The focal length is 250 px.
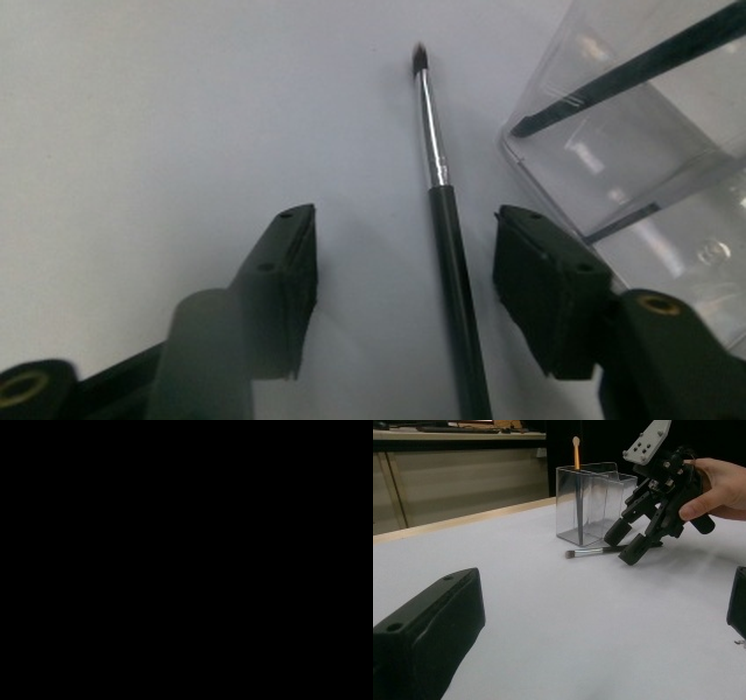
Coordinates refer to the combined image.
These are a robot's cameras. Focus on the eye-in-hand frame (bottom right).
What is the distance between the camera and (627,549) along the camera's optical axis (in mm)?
306

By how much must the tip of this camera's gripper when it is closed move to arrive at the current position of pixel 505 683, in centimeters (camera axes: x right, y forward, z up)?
(-5.5, 6.0, -7.5)

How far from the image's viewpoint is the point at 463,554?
0.332 m

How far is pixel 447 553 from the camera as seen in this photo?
33.3 cm

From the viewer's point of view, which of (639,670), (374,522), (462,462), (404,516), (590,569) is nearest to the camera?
(639,670)

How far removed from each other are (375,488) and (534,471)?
1017 millimetres

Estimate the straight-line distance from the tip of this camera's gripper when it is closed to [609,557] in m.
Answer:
0.228

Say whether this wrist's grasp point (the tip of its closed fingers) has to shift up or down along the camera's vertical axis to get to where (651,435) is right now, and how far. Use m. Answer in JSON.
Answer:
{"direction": "up", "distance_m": 0.144}

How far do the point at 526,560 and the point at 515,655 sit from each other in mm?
147

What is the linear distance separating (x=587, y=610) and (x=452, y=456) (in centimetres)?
150.7

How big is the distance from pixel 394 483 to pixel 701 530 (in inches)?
55.97

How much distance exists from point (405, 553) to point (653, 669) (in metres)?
0.311

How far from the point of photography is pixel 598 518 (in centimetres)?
35.3

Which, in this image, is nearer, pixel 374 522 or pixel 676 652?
pixel 676 652

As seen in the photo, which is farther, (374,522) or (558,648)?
(374,522)

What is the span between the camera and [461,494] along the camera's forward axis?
62.10 inches

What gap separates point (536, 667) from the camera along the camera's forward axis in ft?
0.603

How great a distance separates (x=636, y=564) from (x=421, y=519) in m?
1.442

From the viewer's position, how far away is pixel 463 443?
3.577ft

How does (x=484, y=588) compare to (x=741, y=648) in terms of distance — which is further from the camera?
(x=484, y=588)

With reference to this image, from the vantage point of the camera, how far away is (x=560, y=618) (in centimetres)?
22.8

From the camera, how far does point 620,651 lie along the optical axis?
19.5cm

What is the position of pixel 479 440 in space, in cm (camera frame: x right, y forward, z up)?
(-34.7, 113.9, 52.5)

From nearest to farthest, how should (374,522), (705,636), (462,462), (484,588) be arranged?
(705,636), (484,588), (374,522), (462,462)

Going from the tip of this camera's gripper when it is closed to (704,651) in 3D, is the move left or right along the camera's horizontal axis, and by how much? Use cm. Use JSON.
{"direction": "right", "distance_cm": 9.8}

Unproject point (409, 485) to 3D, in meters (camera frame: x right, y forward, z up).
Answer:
(-0.762, 1.356, 0.379)

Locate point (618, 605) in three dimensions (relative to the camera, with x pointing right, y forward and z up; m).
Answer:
(0.058, 0.245, -0.045)
